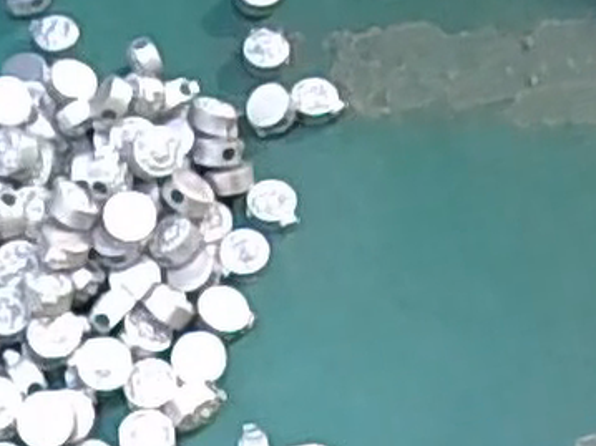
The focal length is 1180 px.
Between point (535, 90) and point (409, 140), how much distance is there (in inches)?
1.70

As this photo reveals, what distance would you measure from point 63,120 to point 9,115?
15 mm

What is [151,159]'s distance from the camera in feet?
1.022

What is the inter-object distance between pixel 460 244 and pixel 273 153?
0.197ft

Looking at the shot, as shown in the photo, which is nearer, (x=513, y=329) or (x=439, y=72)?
(x=513, y=329)

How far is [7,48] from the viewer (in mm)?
355

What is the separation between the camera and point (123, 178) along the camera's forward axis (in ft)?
1.016

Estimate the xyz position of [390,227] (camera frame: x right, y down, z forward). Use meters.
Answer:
(0.026, 0.001, 0.329)

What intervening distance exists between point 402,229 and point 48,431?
11.1 centimetres

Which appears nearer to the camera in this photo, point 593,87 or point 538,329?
point 538,329

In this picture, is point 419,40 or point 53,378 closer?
point 53,378

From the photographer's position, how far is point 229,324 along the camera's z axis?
0.305 metres

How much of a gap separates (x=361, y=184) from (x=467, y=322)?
0.051m

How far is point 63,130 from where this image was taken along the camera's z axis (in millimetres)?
324

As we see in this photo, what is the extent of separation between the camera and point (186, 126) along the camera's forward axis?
329mm

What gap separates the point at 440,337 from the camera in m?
0.311

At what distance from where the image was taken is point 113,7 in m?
0.367

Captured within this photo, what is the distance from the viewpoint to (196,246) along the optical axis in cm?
31.1

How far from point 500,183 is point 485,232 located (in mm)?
18

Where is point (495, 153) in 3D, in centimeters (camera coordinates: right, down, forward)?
(5.7, -2.0, 34.4)

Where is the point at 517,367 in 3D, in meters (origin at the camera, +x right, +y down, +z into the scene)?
(0.056, 0.037, 0.308)
